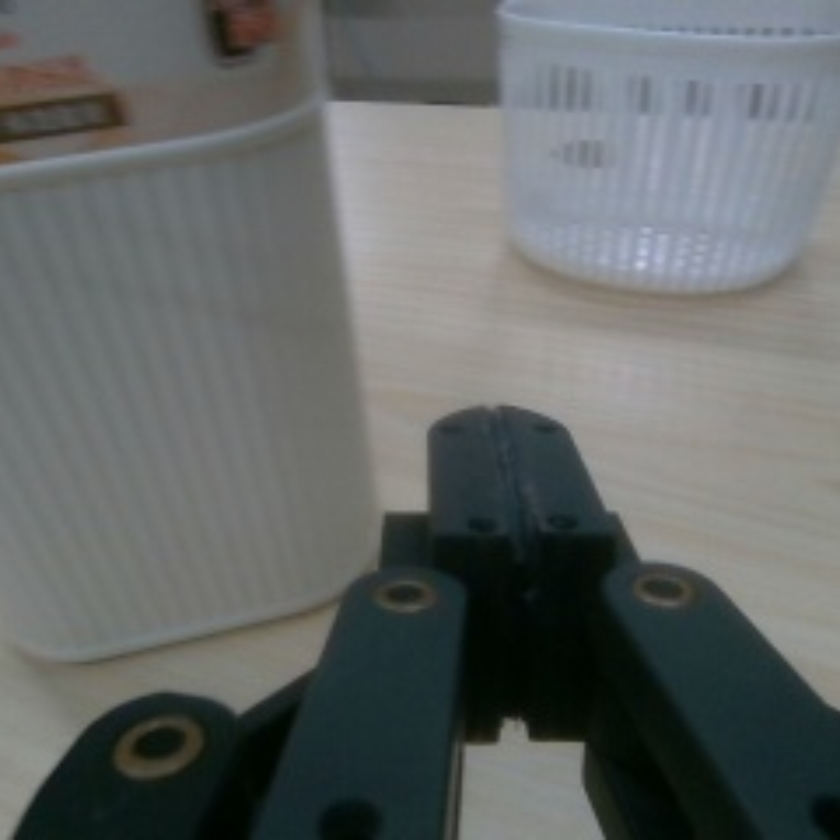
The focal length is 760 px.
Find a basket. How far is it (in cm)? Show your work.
Pixel: (677, 148)
Endpoints: (505, 147), (838, 147)
Apparent size = 838 − 505 = 333 px
Physical size ≈ 12.0 cm
Distance from the camera = focal length × physical size / apparent size = 760 × 12.0 / 333 = 27.4 cm
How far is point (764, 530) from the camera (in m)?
0.206
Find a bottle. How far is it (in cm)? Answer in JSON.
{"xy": [68, 334], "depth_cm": 13.4}
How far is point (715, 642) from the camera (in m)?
0.064
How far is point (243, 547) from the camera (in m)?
0.175
